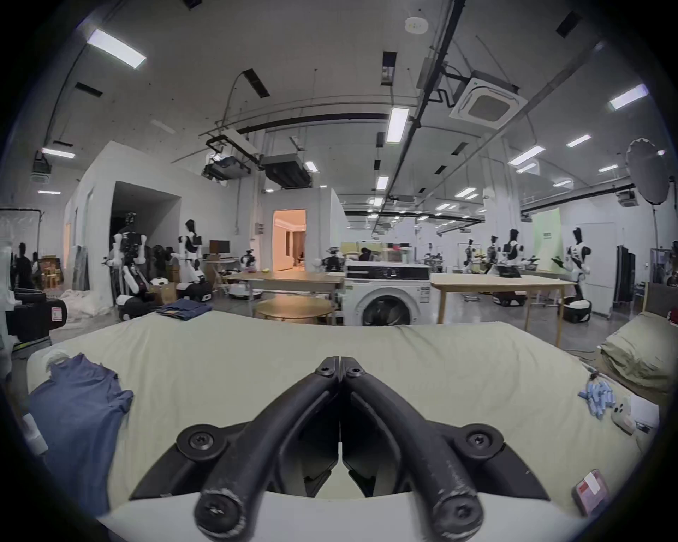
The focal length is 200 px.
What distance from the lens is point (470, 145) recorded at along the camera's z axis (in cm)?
543.2

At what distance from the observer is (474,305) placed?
11.112 ft

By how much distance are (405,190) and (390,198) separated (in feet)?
4.578

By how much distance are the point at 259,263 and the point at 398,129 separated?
5.496 metres

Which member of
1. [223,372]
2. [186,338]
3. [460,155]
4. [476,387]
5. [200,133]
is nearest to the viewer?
[476,387]

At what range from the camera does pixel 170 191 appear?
3313mm

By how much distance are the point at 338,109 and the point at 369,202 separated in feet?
15.842

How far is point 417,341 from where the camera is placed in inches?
28.46

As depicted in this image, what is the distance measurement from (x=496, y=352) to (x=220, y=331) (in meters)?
1.102

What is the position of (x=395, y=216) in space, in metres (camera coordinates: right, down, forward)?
(2.393, -2.296, 8.060)

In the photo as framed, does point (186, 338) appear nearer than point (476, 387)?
No

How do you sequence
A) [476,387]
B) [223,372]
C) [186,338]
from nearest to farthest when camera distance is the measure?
[476,387]
[223,372]
[186,338]

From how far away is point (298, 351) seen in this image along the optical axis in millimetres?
653

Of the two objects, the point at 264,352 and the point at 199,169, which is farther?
the point at 199,169

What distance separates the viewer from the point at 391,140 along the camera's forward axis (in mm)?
3691

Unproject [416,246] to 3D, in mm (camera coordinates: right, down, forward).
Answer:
(3120, -992, 7620)

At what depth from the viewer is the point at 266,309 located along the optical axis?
5.478 ft

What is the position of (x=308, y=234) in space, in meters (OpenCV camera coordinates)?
(-0.961, -1.185, 6.289)

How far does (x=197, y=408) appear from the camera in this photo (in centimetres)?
29.9

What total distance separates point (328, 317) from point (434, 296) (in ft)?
2.798

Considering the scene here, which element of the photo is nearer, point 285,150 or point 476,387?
point 476,387

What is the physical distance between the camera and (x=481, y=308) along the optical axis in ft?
10.207

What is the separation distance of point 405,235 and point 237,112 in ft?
24.020
